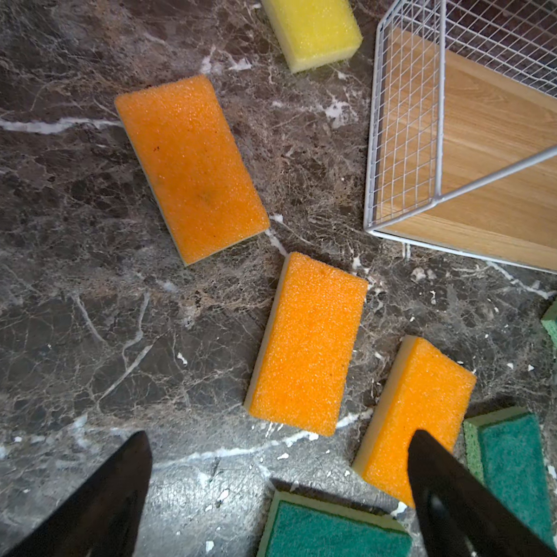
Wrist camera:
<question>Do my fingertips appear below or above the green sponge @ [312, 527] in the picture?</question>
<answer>above</answer>
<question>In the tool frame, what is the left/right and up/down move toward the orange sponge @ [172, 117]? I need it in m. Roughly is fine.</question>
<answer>0.07m left / 0.08m up</answer>
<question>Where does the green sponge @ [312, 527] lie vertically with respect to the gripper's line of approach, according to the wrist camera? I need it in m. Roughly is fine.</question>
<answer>0.16m down</answer>
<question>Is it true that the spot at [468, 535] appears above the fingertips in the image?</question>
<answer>no</answer>
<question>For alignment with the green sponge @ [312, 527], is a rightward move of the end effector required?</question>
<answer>yes</answer>
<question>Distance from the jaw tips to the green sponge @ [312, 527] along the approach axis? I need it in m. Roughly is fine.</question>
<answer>0.06m</answer>
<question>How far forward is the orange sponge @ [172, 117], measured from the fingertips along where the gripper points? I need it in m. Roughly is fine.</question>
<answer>0.18m</answer>
